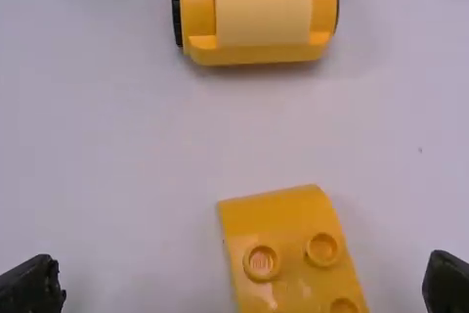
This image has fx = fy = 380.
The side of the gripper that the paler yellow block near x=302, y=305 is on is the right.
